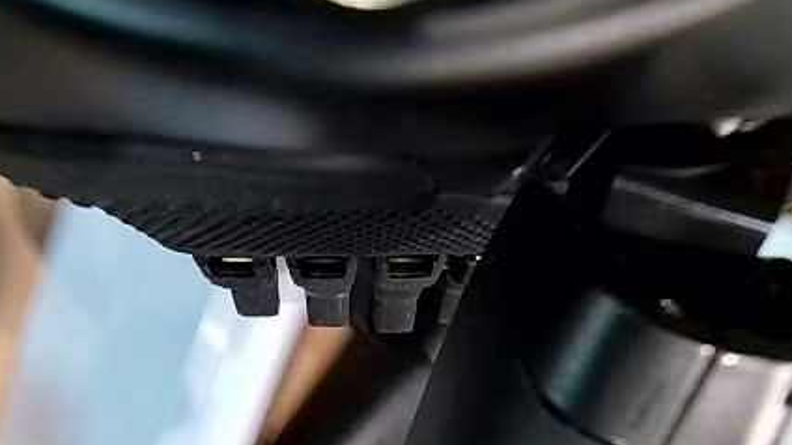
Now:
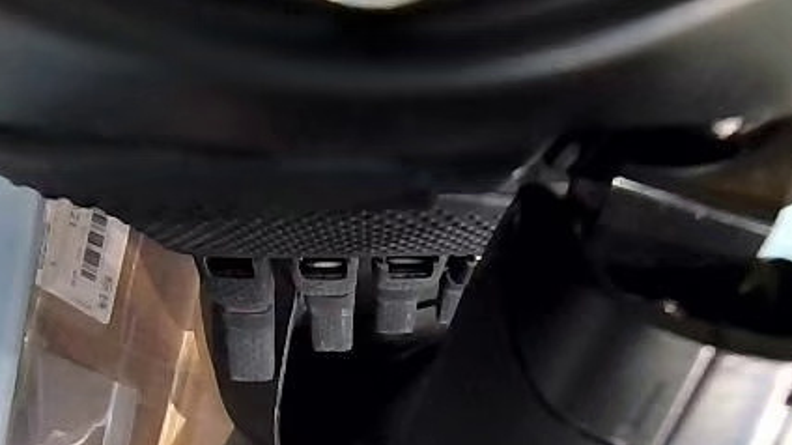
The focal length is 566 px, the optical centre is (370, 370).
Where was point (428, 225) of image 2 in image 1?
on the gripper
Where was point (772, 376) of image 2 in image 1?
on the gripper
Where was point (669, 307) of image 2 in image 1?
on the gripper
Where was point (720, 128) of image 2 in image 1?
on the gripper
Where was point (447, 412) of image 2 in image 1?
on the gripper
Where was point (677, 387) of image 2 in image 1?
on the gripper
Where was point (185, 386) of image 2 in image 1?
hidden
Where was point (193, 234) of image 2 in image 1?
on the gripper
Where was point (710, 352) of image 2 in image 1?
on the gripper
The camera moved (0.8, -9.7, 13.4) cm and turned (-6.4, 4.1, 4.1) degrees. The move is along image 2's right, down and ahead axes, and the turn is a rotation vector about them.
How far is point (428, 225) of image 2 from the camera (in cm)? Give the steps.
In image 1: it moves with the camera, so can't triangulate
Depth: about 7.8 cm
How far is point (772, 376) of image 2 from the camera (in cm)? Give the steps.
In image 1: it moves with the camera, so can't triangulate
Depth: about 5.5 cm
